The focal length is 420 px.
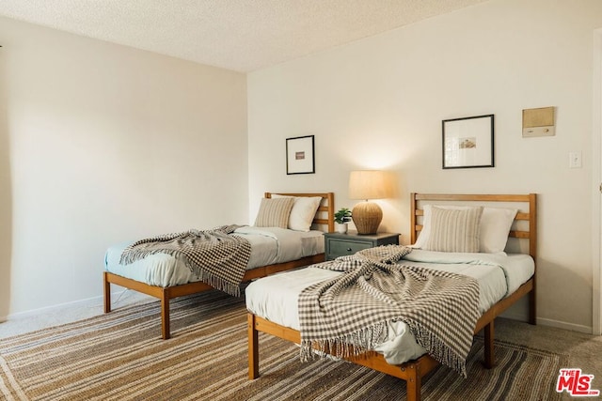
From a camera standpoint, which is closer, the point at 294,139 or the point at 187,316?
the point at 187,316

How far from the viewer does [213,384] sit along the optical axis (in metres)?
2.30

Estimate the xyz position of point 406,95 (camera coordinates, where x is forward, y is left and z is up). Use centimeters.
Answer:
(388, -98, 98)

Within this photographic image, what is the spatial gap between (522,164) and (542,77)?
0.66 m

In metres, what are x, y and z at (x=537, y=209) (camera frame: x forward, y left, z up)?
(3.17, -1.79, -0.07)

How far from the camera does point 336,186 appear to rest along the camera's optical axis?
14.9ft

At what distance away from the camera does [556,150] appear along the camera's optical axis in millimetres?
3074

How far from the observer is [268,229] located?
4.23 m

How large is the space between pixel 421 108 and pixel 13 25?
3.66 m

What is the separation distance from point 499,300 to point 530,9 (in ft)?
7.28

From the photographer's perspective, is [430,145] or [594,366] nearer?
[594,366]

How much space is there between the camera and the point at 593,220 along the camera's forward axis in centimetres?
294

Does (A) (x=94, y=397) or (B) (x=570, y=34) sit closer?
(A) (x=94, y=397)

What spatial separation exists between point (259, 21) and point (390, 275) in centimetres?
257

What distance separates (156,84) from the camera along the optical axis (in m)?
4.60

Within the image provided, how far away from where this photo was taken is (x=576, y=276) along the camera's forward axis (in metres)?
3.03

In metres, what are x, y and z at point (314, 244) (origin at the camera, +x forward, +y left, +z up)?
(4.23, -0.14, -0.45)

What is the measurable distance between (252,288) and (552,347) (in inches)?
79.0

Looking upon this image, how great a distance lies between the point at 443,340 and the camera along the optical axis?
182cm

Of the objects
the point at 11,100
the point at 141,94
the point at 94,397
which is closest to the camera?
the point at 94,397

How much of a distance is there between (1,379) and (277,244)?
218cm

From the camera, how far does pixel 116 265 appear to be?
3.54 metres

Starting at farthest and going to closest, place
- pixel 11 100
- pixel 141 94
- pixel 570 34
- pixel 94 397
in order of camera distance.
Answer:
pixel 141 94 → pixel 11 100 → pixel 570 34 → pixel 94 397
